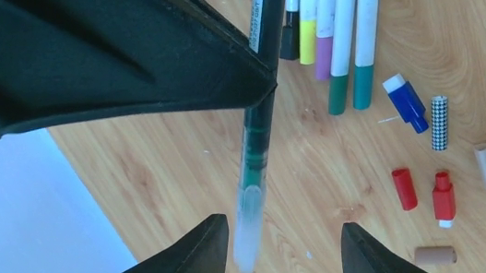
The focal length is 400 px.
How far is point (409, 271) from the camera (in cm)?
9.2
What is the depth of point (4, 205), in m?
0.549
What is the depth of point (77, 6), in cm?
10.0
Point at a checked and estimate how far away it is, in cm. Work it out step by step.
Position in the image: (440, 121)
Edges: (439, 96), (439, 150)
Span in pixels = 150 - 96 = 54 px
Physical span ≈ 3.6 cm
Distance from the camera = focal length * physical span / span in pixels = 400 * 3.6 / 54 = 26.7 cm
